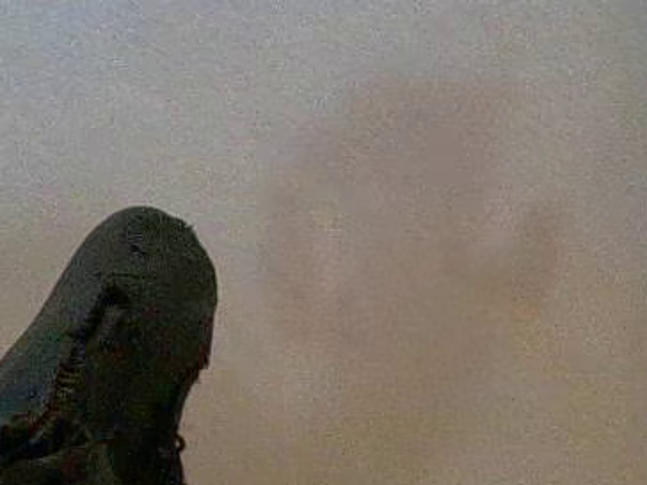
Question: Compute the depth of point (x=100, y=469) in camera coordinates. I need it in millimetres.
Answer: 69mm.

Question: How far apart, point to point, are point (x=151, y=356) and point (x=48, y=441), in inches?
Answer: 0.6in.

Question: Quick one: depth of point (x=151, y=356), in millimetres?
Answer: 79mm.

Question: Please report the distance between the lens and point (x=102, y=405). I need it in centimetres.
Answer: 7.1cm.

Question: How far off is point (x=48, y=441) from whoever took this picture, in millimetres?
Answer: 65mm.

